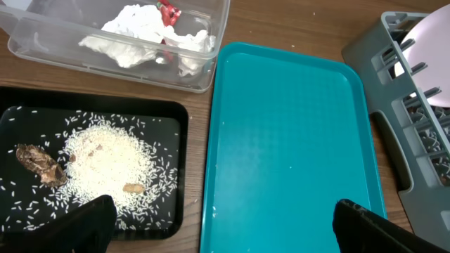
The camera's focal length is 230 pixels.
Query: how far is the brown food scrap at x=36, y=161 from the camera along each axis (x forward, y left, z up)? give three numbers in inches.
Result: (11.2, 9.3, -1.7)
